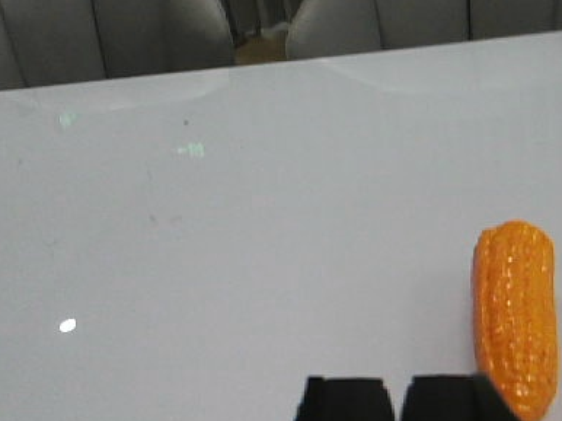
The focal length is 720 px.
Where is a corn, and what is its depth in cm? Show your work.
Position in the image: (513, 261)
Edge pixels: (475, 325), (555, 320)
Size in the image = √((555 − 475)² + (325 − 320)²) = 80 px
Physical size ≈ 3.9 cm
Depth = focal length × physical size / size in the image = 720 × 3.9 / 80 = 35.1 cm
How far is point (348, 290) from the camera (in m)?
0.448
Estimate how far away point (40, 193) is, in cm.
64.4
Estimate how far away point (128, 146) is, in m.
0.717
